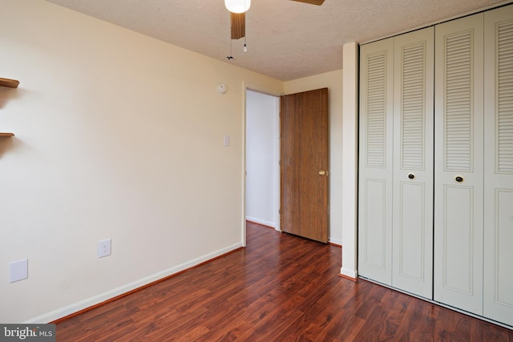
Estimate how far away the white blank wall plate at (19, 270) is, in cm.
171.8
